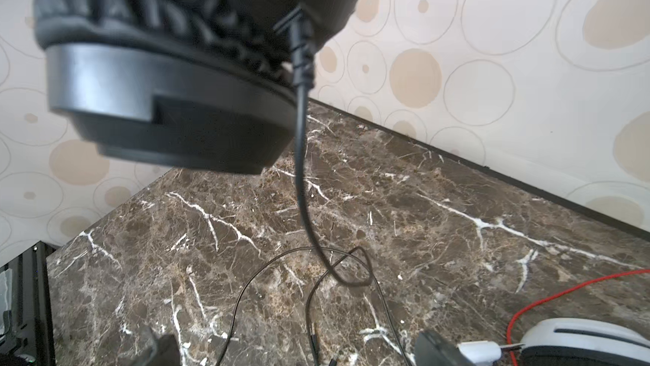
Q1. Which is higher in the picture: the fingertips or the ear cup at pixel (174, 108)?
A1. the ear cup at pixel (174, 108)

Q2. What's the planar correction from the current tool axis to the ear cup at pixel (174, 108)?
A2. left by 0.037 m, up by 0.077 m

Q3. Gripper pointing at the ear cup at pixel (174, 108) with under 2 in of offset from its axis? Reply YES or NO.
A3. NO

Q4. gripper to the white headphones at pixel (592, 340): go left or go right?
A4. right

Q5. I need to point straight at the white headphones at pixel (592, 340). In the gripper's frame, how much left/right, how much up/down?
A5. right by 0.240 m, down by 0.099 m

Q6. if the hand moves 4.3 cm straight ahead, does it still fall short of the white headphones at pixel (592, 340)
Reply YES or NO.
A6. YES

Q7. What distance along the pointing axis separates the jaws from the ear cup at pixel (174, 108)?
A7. approximately 0.020 m

